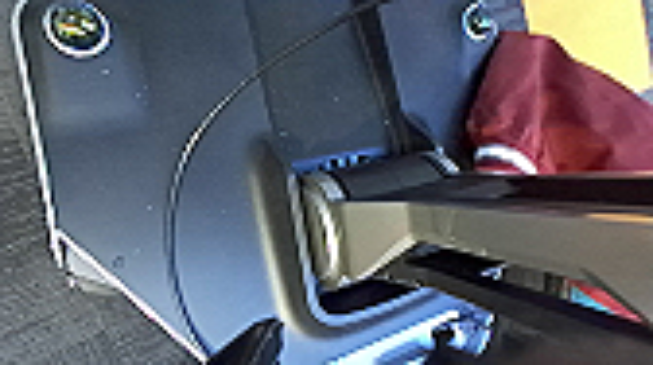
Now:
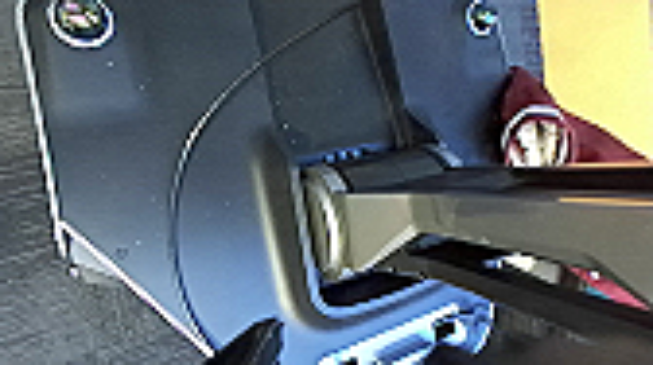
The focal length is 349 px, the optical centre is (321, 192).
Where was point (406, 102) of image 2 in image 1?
[402, 108]
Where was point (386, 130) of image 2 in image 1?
[383, 136]
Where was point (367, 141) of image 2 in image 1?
[364, 148]
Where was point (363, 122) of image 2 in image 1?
[360, 130]
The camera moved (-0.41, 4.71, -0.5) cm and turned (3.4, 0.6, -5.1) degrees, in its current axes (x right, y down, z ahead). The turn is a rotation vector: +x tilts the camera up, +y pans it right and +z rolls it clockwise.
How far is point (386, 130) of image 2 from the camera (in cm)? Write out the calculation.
Match in image 1: (383, 136)
Lens distortion: small
Corrected for the turn = (383, 136) rotated by (-3.4, -0.6, 5.1) degrees = (383, 163)
Parallax in y = 163 - 130 = 33 px
Pixels from centre = 163 - 192 = -29 px
Depth = (focal length * move down - pixels from centre * move ahead) / parallax = (349 * 4.71 - (-29) * (-0.5)) / 33 = (1643.79 - 14.5) / 33 = 1629.29 / 33 = 49.4 cm
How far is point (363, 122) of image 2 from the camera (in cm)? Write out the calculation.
Match in image 1: (360, 130)
Lens distortion: small
Corrected for the turn = (360, 130) rotated by (-3.4, -0.6, 5.1) degrees = (360, 155)
Parallax in y = 155 - 122 = 33 px
Pixels from centre = 155 - 192 = -37 px
Depth = (focal length * move down - pixels from centre * move ahead) / parallax = (349 * 4.71 - (-37) * (-0.5)) / 33 = (1643.79 - 18.5) / 33 = 1625.29 / 33 = 49.3 cm
